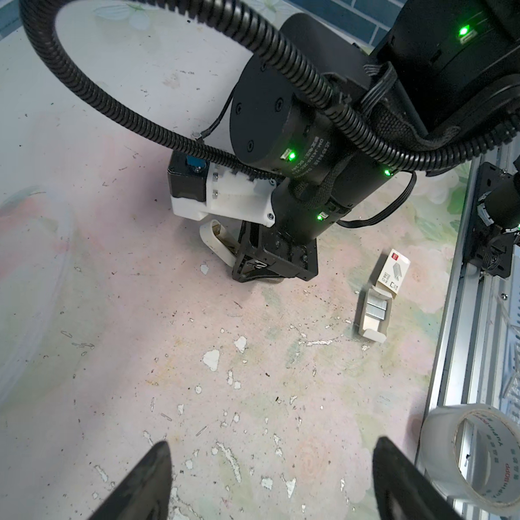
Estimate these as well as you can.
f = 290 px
Q1. I'm trying to figure out which is closer to the gripper's fingertips, the white stapler at (215, 238) or the printed box at (393, 272). Which is it?
A1. white stapler

Q2. In image coordinates, is the open white tray at (374, 313) located right or left of the white stapler at (215, 238)?
A2. right

